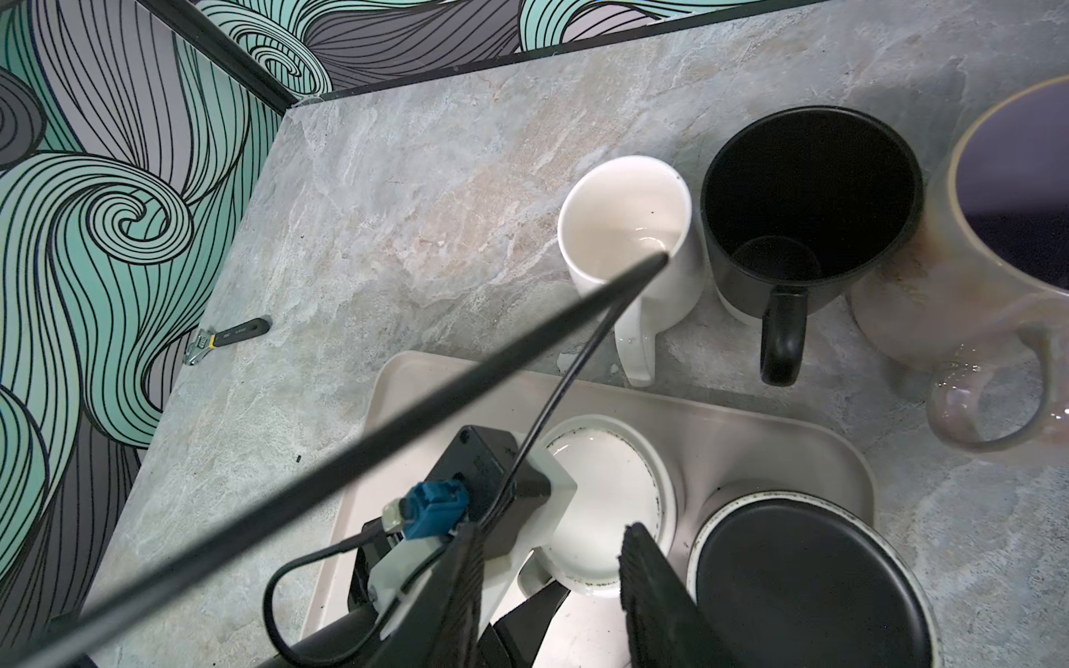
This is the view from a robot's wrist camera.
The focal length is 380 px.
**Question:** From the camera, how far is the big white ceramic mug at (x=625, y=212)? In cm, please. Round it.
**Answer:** 26 cm

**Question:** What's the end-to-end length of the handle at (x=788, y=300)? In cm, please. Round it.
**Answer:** 5 cm

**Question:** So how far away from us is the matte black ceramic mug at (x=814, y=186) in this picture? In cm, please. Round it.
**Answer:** 22 cm

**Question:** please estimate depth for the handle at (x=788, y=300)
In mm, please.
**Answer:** 174 mm

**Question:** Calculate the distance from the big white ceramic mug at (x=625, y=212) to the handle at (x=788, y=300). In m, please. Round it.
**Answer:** 0.12 m

